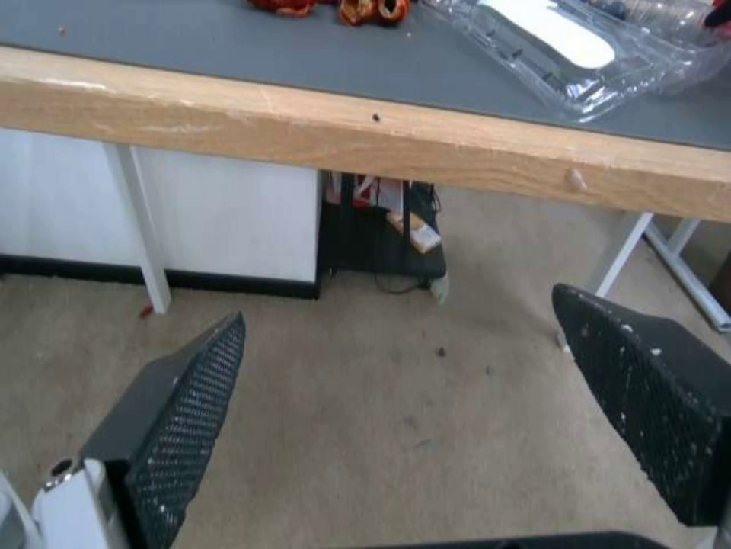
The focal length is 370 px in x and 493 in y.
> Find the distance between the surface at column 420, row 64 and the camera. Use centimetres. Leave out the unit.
26.4
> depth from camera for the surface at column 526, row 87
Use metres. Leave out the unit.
0.259
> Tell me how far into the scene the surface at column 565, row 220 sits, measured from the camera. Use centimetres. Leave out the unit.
161.2
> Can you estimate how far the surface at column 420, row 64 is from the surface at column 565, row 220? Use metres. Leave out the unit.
1.597
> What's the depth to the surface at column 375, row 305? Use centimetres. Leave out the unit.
116.3
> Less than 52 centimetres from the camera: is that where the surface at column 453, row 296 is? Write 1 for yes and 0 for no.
0
